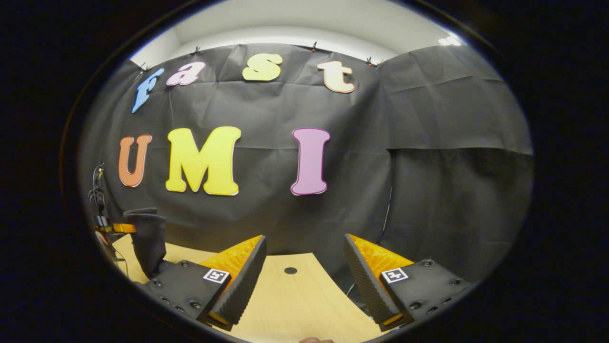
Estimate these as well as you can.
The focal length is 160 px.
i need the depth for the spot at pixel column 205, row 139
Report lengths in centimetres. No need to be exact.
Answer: 55
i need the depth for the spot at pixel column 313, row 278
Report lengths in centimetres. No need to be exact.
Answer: 49
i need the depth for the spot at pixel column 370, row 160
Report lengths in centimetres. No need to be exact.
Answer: 78
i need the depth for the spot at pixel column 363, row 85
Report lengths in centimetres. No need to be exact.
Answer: 76
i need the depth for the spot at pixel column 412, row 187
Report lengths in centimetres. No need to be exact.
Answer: 69
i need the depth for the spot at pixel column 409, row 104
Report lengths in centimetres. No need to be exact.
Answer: 62
